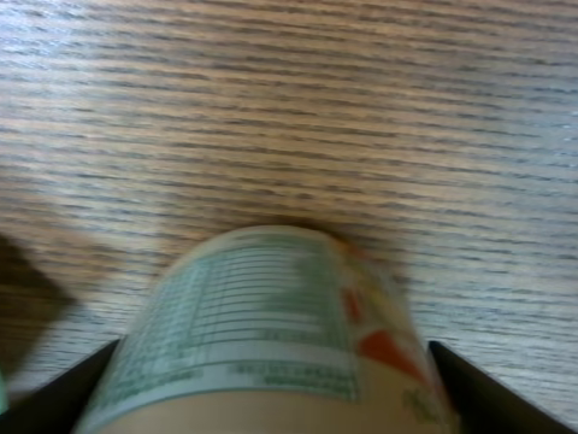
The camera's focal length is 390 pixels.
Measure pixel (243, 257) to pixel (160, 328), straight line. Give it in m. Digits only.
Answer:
0.022
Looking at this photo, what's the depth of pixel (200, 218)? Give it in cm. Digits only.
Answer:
9.5
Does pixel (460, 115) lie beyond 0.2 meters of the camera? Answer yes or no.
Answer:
No.
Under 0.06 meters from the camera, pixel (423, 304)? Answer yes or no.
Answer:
No.
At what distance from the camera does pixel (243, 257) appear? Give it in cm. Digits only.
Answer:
8.3
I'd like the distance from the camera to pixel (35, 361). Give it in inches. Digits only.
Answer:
4.5
